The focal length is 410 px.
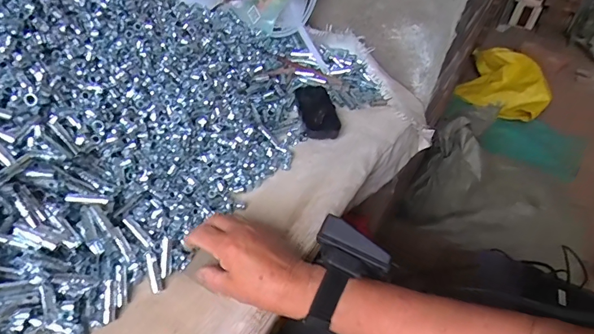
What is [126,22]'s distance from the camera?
511 mm

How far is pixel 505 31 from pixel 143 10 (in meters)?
2.402

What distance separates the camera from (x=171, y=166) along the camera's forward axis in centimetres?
48.7

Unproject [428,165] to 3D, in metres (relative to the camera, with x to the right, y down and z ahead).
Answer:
(0.400, -0.004, 1.256)

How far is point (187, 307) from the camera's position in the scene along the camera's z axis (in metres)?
0.404

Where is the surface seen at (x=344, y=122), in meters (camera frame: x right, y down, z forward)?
(0.070, -0.066, 0.609)

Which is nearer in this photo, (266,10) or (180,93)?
(180,93)

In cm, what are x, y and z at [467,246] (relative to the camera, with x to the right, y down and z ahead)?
(49.0, 22.9, 118.3)

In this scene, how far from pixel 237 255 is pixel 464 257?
0.966 metres

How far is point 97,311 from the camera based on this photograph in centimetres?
39.7

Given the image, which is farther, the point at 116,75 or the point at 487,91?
the point at 487,91

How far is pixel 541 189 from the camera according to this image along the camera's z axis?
4.551 ft

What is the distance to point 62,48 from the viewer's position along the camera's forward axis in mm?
465

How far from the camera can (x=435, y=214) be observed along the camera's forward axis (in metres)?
1.186

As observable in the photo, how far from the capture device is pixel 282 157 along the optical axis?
555mm

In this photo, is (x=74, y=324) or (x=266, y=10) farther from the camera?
(x=266, y=10)

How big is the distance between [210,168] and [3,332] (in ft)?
0.845

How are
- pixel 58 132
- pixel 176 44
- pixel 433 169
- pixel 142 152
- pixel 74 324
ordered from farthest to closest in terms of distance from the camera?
pixel 433 169, pixel 176 44, pixel 142 152, pixel 58 132, pixel 74 324

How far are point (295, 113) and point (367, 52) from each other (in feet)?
0.558

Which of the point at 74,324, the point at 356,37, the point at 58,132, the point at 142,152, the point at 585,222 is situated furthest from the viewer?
the point at 585,222

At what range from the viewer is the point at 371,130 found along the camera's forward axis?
604 mm

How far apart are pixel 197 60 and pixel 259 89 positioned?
3.91 inches

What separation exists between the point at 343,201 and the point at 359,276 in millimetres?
155
